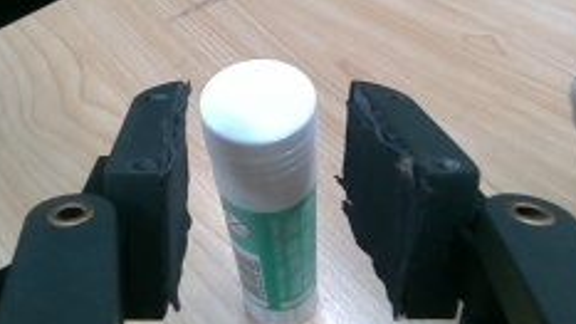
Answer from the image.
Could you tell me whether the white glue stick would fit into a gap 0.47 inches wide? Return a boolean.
false
